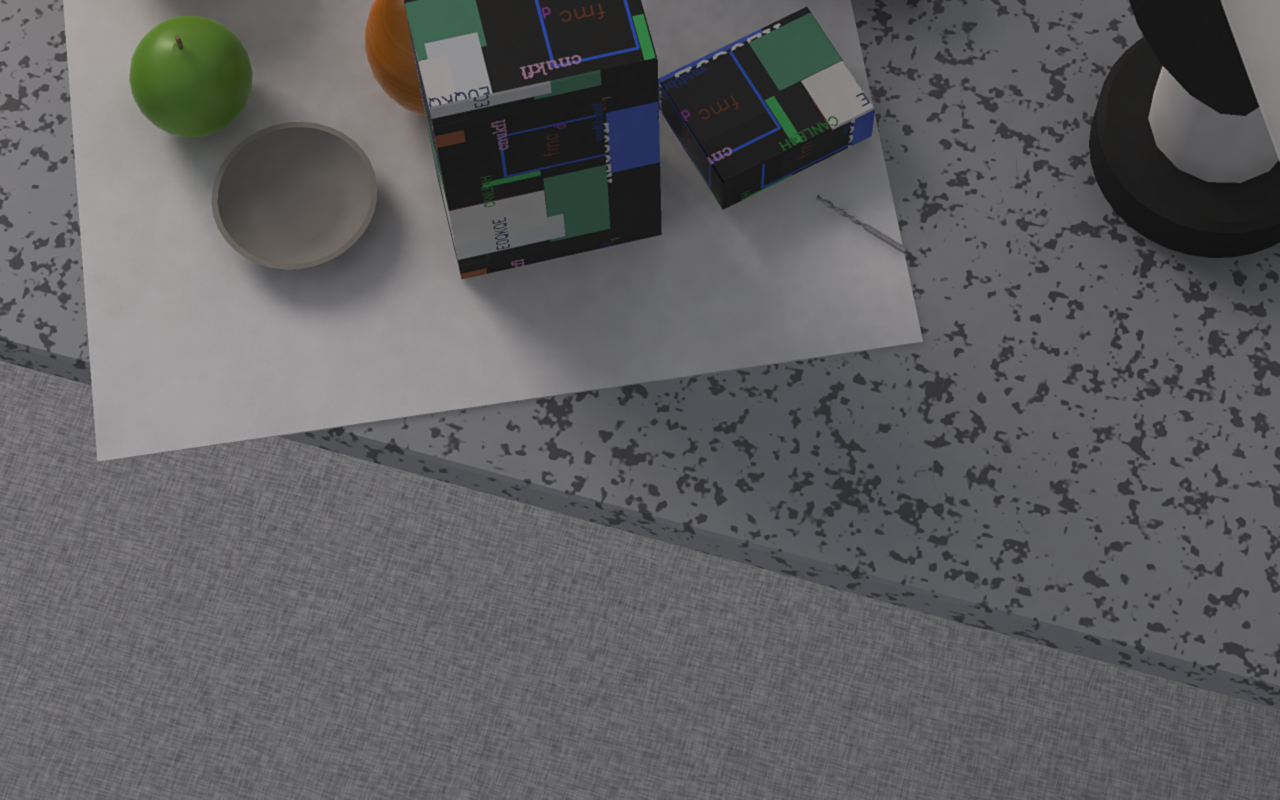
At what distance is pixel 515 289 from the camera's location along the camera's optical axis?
1.290 metres

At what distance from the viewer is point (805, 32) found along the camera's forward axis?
1310 mm

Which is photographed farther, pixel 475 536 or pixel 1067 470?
pixel 475 536

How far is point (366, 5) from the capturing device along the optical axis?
4.445ft

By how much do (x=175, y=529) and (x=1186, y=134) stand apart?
113.5 cm

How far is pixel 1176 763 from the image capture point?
205.9 centimetres

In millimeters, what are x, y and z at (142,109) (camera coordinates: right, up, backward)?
(-246, 144, -1297)

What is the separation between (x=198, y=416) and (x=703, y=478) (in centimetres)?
24.6

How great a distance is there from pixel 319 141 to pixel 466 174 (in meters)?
0.144

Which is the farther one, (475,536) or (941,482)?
(475,536)

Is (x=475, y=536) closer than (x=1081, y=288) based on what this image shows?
No

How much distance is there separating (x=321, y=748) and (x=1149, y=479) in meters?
0.995

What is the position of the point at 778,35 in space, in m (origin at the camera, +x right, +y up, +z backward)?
(0.069, 0.182, -1.310)

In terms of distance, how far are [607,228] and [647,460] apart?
11.7 centimetres

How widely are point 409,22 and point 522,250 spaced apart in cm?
16.3

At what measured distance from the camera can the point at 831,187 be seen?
130.9cm

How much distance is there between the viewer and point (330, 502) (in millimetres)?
2158

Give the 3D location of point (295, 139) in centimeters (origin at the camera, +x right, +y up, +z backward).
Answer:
(-17.2, 13.0, -131.2)

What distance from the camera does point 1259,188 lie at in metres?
1.266

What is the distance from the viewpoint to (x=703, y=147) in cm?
128.5

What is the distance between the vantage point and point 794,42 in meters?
1.308
